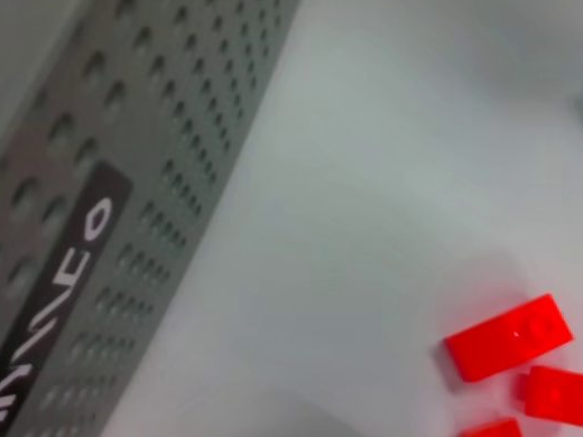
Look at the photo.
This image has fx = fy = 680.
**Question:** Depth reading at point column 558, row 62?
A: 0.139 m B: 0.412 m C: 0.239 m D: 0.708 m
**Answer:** C

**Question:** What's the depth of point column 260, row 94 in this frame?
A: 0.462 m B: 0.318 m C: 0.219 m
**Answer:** C

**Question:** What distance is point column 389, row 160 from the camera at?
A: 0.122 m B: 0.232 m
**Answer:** B

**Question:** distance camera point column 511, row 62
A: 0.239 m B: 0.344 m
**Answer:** A

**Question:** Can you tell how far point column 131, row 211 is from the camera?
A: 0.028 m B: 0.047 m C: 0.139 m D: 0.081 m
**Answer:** C

